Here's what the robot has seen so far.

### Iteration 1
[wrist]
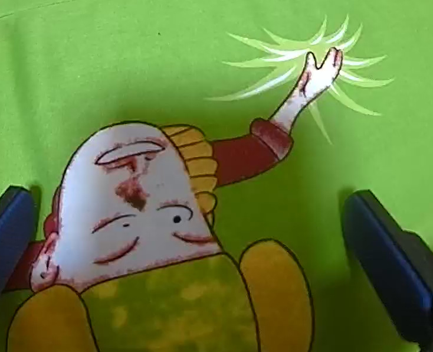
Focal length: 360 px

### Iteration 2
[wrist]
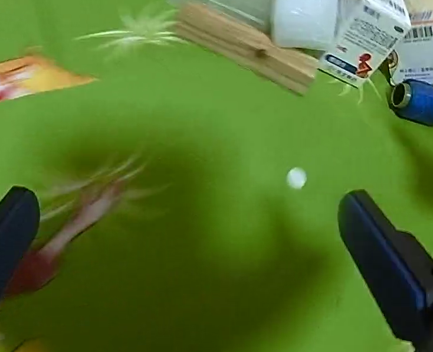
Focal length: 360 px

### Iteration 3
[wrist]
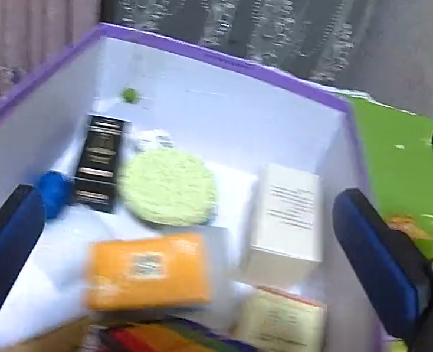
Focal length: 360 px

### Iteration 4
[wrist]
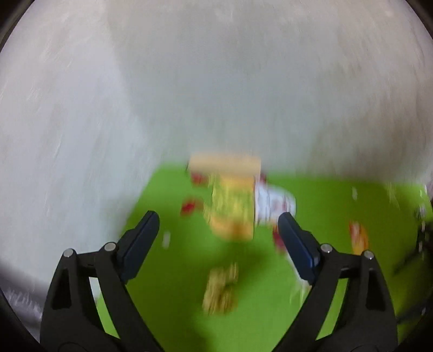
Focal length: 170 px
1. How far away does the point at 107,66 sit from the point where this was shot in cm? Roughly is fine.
15
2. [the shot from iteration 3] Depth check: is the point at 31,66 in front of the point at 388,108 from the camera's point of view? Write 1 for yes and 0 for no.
0
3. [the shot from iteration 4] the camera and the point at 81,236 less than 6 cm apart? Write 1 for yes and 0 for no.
0
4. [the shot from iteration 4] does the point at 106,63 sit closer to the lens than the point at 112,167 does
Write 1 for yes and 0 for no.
1
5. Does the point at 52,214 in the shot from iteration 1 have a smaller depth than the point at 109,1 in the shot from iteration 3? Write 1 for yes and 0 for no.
1
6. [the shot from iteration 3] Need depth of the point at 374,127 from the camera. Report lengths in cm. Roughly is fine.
50
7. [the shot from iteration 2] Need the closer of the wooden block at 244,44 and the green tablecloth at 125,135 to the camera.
green tablecloth
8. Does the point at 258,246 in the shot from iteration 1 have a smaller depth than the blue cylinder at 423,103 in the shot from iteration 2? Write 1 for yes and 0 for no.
1
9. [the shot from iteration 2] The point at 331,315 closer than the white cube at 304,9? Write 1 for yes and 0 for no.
1
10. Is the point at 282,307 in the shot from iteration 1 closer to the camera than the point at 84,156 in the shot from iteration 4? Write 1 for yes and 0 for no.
1
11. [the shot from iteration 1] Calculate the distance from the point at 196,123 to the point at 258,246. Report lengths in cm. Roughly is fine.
5
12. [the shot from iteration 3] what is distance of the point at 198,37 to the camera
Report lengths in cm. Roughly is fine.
96
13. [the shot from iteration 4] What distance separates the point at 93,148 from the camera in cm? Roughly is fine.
17
